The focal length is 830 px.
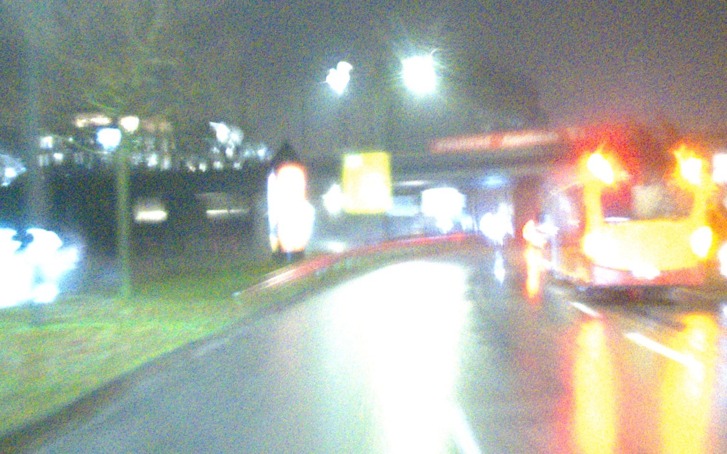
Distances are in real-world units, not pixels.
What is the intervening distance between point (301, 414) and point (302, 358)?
313cm

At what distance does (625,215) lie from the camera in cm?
1823

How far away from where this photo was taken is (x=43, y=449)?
5.81 m

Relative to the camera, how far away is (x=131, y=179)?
1744 centimetres

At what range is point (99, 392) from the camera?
7482 millimetres

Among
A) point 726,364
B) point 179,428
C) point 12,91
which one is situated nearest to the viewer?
point 179,428

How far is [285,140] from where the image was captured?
46.1 meters

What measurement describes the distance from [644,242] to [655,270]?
2.01ft

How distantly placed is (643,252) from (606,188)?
1.54 m

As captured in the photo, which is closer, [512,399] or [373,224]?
[512,399]

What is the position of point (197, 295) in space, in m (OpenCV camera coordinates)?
(-3.65, 1.44, 18.29)

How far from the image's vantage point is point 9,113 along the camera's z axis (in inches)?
659

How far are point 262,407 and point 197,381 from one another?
1.46 m

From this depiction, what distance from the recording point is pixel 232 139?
17.8 m

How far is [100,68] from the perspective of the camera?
1707cm

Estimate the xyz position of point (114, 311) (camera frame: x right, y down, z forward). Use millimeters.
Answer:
(-4577, 1490, 15284)

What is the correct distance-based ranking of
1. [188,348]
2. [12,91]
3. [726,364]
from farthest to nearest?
[726,364], [12,91], [188,348]

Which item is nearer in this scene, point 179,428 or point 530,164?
point 179,428

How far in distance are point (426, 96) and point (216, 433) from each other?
4036 cm

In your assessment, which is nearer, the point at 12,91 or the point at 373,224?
the point at 12,91

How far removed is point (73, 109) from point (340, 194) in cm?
2967

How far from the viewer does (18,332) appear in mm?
11776

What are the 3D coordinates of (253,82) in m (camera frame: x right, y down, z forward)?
(-2.38, -2.99, 18.10)
